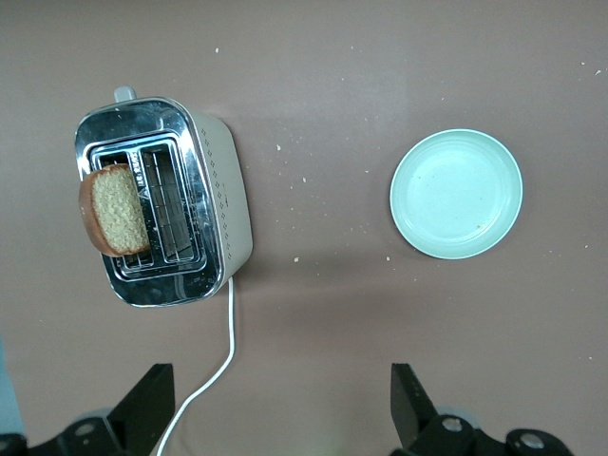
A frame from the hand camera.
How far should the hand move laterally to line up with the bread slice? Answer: 21.0 cm left
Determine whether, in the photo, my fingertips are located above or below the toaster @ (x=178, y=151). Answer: Below
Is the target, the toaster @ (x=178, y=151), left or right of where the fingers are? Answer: Left
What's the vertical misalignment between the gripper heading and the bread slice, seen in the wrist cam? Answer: 5.8 cm up
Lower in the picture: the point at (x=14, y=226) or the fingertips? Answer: The fingertips
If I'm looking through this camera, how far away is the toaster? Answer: 42.2 cm
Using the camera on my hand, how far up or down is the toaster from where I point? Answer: 13.2 cm up
